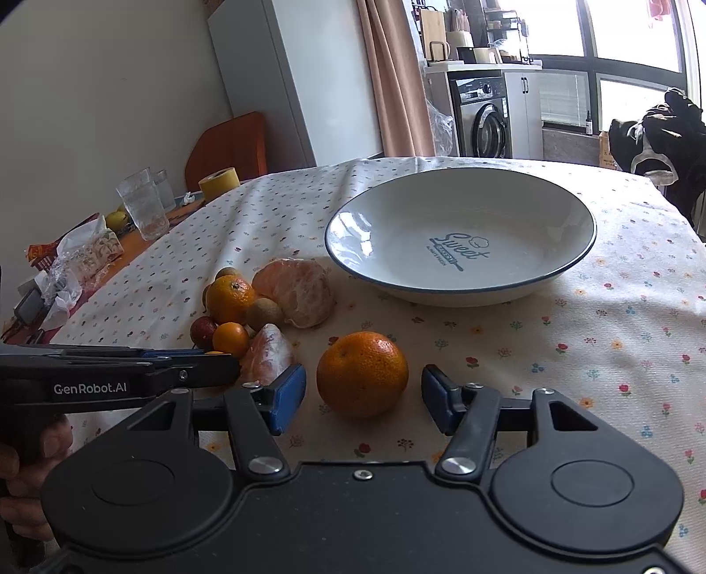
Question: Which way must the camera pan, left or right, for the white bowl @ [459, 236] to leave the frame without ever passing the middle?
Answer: left

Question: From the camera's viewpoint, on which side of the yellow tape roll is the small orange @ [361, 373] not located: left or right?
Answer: left

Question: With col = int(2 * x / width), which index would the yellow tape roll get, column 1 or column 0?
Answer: column 0

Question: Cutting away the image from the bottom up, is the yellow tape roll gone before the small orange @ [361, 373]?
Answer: no

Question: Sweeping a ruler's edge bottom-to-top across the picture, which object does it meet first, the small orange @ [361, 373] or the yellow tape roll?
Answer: the small orange

